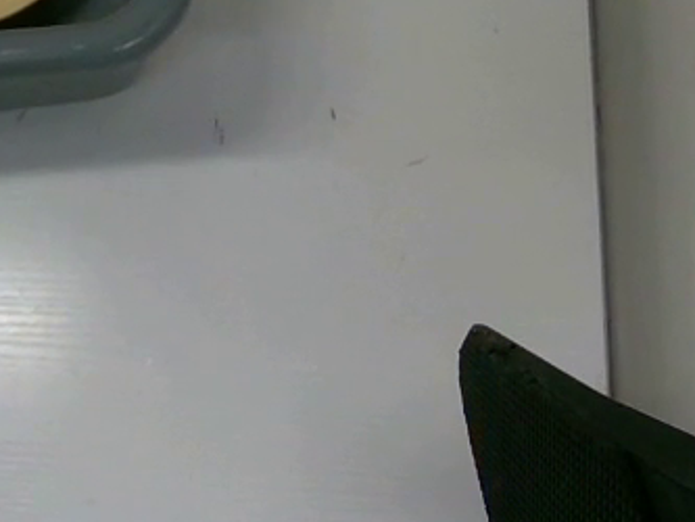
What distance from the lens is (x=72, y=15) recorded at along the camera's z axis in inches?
18.59

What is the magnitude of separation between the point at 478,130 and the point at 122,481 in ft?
0.971

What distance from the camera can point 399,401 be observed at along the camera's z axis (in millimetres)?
482

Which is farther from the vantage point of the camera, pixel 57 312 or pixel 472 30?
pixel 472 30

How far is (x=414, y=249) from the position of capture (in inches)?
19.51

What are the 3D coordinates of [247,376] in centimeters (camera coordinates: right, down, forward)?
(-5.8, 6.6, 47.0)

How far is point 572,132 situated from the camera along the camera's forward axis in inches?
20.55

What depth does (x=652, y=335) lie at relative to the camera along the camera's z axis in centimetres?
50.6

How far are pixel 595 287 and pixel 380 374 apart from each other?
14.1 centimetres

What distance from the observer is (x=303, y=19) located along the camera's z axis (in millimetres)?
504

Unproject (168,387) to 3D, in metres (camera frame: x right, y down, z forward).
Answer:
(-0.103, 0.072, 0.462)

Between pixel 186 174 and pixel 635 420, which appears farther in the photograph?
pixel 186 174

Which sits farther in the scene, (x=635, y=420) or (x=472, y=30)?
(x=472, y=30)

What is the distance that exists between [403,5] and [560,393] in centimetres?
44.2

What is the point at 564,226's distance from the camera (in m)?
0.513

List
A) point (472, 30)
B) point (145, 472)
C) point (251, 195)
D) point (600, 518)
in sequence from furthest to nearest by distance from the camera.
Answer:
point (472, 30) > point (251, 195) > point (145, 472) > point (600, 518)

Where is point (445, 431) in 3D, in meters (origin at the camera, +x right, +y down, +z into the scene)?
(0.055, 0.098, 0.485)

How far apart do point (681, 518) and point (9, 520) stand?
438 mm

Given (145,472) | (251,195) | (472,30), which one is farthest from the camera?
(472,30)

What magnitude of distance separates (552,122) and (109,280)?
0.939ft

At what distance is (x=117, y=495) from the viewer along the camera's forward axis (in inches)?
17.71

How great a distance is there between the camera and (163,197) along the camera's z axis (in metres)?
0.475

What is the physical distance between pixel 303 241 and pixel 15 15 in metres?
0.215
